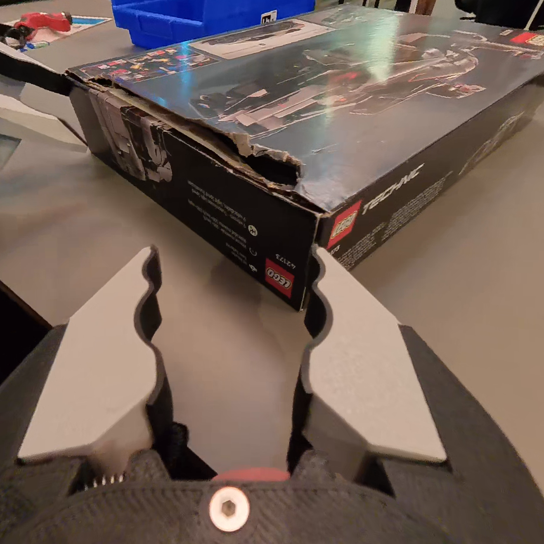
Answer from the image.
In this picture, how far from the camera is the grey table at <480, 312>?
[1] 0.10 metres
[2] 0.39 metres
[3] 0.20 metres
3
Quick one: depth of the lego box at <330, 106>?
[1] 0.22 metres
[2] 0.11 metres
1
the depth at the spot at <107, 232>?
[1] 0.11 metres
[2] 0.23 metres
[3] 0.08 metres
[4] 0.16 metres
2
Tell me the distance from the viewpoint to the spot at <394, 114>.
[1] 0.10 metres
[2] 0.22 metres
2
